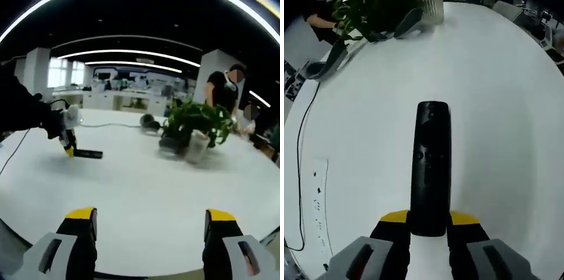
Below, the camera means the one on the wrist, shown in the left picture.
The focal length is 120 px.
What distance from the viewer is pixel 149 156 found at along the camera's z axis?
512 millimetres

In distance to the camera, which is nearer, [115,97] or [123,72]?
[115,97]

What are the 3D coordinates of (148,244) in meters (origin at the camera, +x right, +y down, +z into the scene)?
(0.013, 0.222, 0.193)

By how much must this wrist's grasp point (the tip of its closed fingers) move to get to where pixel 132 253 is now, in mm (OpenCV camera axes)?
(-42, 162, 49)

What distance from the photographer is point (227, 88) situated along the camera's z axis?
3.433 feet

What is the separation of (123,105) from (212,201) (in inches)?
120.47

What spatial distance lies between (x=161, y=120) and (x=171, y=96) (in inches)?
92.47

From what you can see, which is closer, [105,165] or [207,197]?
[207,197]

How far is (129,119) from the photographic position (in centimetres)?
95.0

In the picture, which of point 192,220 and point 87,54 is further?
point 87,54

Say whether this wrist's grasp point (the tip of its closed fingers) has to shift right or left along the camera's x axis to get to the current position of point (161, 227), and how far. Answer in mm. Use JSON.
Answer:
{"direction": "right", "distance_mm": 26}

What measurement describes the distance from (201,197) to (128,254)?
28.0 centimetres

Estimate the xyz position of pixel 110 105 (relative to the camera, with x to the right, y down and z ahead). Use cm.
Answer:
(-65.4, -75.7, 260.6)

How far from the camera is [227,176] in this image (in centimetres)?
43.4

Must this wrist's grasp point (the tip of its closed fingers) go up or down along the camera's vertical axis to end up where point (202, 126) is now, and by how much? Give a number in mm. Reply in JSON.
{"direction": "up", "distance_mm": 127}

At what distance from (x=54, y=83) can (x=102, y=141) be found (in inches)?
165.16

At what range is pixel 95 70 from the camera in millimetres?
3955

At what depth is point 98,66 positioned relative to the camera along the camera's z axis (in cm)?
390.5

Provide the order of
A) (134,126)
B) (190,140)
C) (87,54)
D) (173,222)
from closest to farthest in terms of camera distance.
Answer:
(173,222), (190,140), (134,126), (87,54)

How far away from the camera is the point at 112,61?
3.83 metres

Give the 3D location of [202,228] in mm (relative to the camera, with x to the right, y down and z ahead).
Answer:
(157, 227, 225)

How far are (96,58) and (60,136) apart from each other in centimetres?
487.4

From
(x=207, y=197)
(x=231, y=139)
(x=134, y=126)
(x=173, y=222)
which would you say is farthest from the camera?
(x=231, y=139)

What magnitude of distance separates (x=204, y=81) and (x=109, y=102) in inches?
94.48

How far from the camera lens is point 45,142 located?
504 millimetres

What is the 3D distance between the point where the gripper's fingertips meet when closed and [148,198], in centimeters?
21.8

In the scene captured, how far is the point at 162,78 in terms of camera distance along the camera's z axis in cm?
387.7
